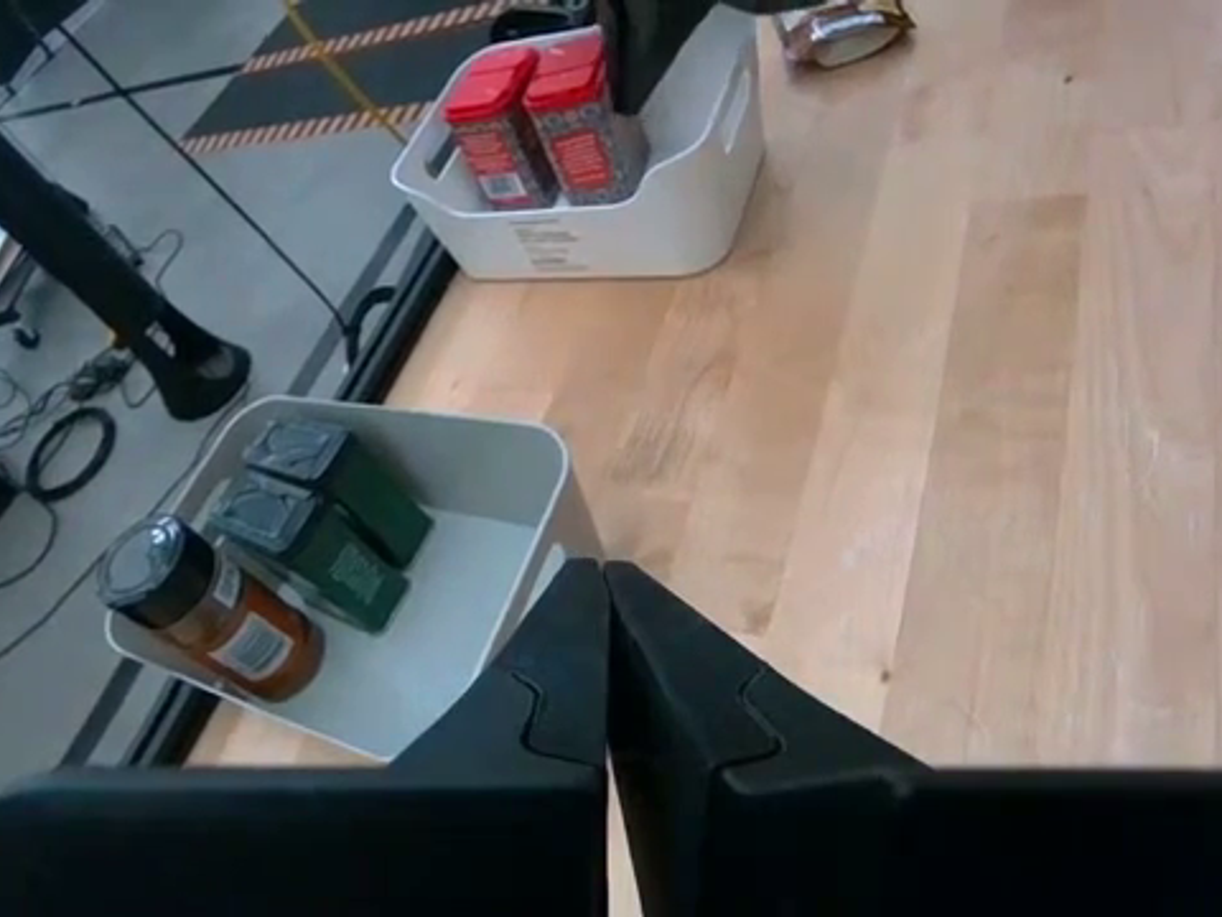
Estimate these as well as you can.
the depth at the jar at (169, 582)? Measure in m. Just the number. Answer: 0.326
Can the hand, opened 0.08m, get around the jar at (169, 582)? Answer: yes
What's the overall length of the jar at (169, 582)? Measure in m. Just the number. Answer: 0.109
